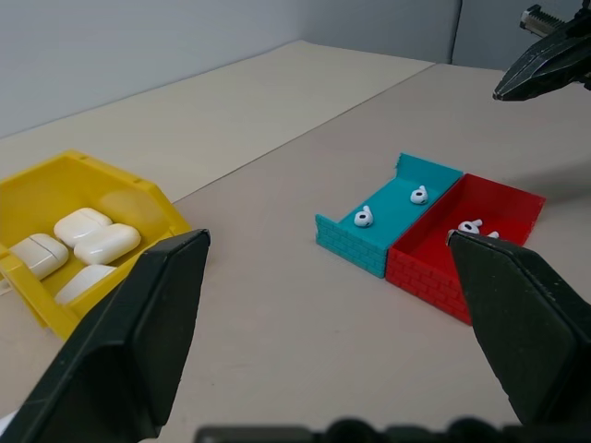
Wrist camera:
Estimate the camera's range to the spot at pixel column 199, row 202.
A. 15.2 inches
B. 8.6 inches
A
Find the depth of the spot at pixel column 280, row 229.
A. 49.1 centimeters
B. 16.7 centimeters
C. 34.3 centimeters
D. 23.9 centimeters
C
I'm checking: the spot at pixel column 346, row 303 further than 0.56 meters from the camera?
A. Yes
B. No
B
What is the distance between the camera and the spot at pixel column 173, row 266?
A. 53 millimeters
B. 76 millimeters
B
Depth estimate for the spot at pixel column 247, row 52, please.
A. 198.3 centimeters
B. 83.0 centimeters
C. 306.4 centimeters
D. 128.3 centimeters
B
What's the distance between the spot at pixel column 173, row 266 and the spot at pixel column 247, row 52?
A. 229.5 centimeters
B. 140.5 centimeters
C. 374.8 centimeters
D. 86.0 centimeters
D
